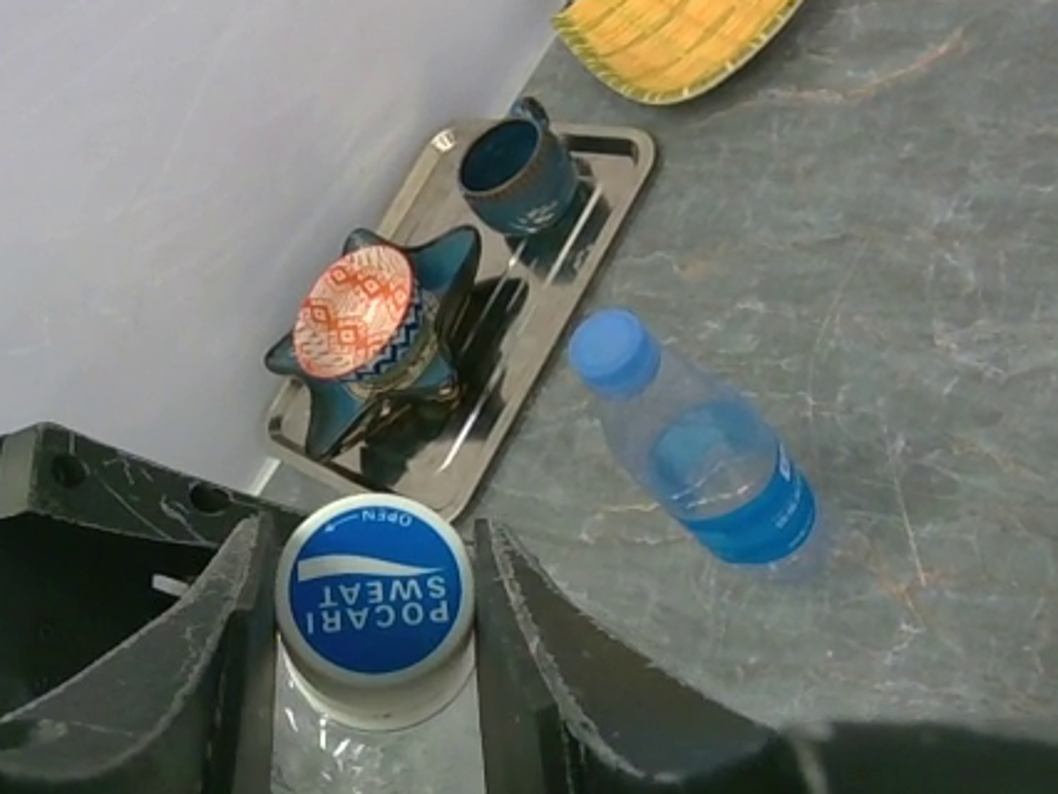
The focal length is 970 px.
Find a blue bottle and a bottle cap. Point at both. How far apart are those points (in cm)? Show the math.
Blue bottle: pixel (684, 430), depth ~ 41.4 cm
Bottle cap: pixel (376, 571), depth ~ 13.9 cm
Difference in the image plane ~ 12.7 cm
Depth difference = 41.4 - 13.9 = 27.5 cm
Distance = sqrt(difference in the image plane**2 + depth difference**2) = sqrt(12.7**2 + 27.5**2) = 30.3 cm
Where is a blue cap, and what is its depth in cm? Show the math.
Position in the image: (612, 353)
Opposite edges: (583, 322), (646, 385)
Size in the image = sqrt((646 - 583)**2 + (385 - 322)**2) = 89 px
Real size ~ 3.6 cm
Distance from the camera = focal length * real size / size in the image = 970 * 3.6 / 89 = 39.2 cm
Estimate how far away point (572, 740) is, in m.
0.07
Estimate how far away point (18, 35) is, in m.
0.67
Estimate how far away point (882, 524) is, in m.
0.51
